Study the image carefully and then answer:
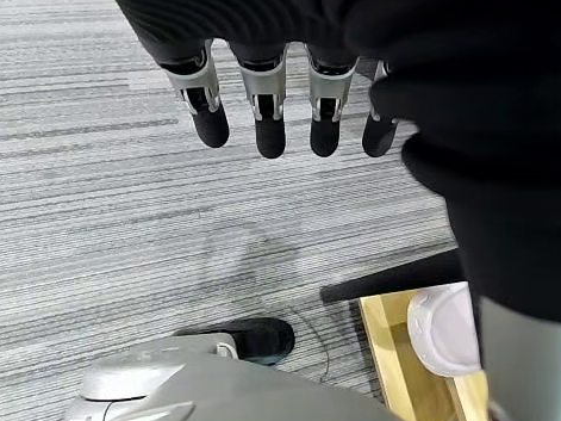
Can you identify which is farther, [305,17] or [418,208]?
[418,208]

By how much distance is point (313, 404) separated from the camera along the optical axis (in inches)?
4.33

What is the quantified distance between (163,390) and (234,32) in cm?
16.6

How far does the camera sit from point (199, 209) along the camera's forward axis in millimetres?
640

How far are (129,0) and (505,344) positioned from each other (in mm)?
108

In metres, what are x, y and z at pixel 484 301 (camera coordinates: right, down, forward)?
(0.035, 0.016, 0.063)

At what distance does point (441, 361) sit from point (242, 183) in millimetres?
439

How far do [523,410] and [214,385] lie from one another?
0.455ft

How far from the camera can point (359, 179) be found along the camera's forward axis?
720 millimetres

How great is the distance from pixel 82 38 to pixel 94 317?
476 mm

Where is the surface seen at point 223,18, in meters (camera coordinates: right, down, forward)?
(-0.014, -0.048, 0.095)

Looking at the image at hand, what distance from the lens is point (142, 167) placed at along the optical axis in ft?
2.092

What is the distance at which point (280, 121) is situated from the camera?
0.653 ft

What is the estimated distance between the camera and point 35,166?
607 millimetres

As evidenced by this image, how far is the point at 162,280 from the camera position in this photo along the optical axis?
60.2 cm

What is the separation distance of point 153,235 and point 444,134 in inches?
23.96

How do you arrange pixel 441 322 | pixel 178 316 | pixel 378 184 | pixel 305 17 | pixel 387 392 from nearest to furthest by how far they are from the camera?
pixel 305 17 < pixel 441 322 < pixel 387 392 < pixel 178 316 < pixel 378 184

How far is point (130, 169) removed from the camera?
63.4 centimetres

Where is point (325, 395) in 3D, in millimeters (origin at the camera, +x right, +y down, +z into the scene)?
(14, 59, 117)

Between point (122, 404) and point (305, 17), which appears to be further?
point (122, 404)

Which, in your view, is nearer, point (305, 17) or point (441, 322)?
point (305, 17)

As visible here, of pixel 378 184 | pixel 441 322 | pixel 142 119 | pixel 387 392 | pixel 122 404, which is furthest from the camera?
pixel 378 184

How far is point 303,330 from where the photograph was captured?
0.626 m
